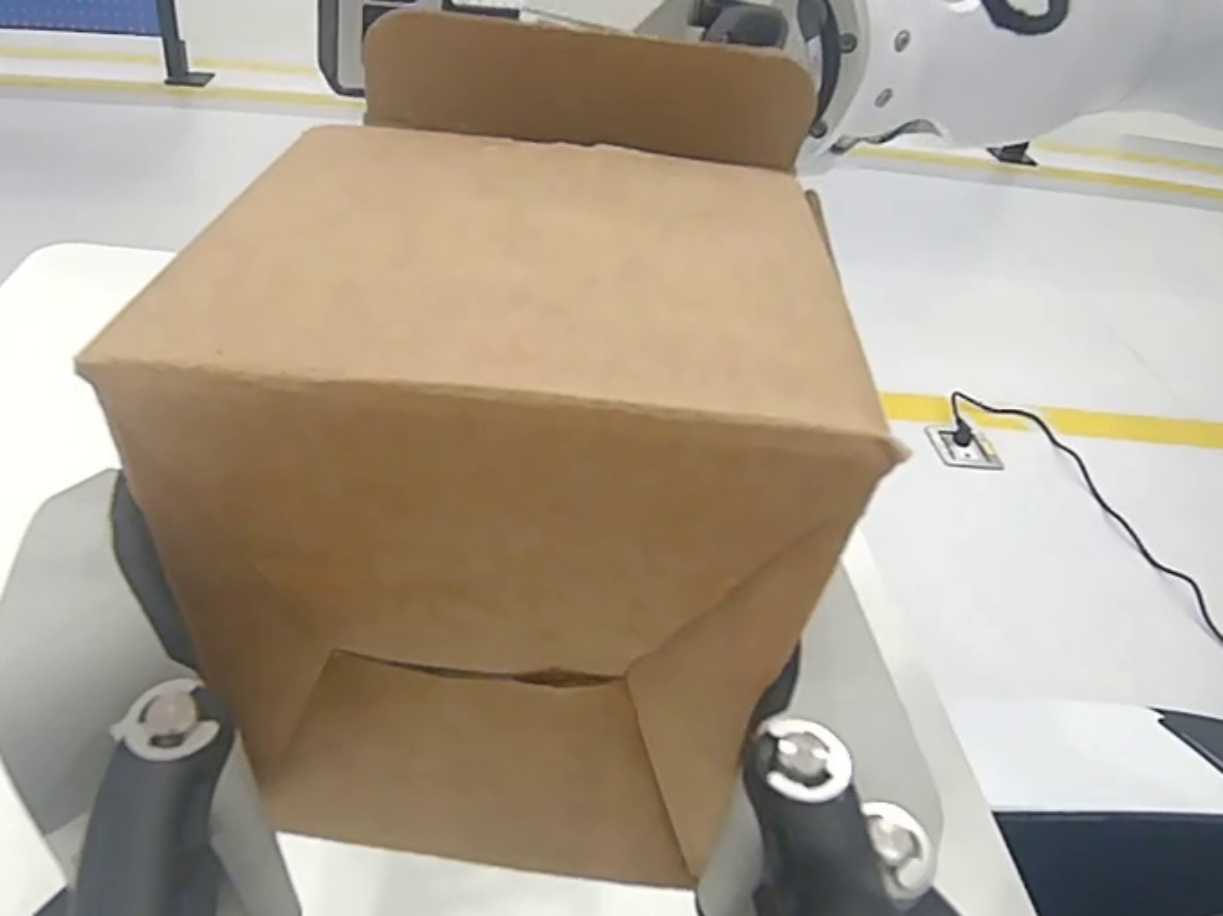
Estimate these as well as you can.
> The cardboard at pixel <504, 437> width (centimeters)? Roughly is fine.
7
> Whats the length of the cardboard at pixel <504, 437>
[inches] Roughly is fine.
5
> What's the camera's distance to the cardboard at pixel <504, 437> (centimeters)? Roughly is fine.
8
